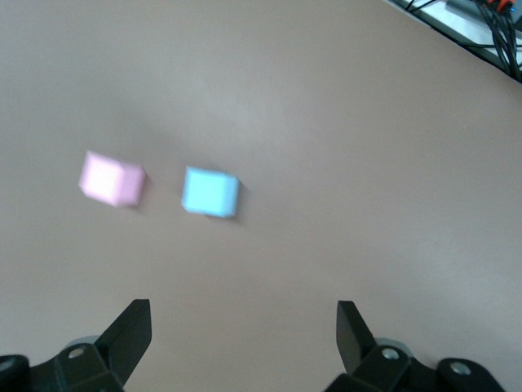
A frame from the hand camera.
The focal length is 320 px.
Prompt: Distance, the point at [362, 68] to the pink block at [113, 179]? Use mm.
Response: Approx. 423 mm

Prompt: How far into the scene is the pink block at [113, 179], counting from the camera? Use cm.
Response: Approx. 49.3 cm

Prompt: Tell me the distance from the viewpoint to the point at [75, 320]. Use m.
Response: Approx. 0.578 m

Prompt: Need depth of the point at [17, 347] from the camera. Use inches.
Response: Approx. 23.6 in

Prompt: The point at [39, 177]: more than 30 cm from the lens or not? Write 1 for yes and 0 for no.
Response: 1

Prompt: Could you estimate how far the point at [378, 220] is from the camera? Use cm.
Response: Approx. 48.3 cm

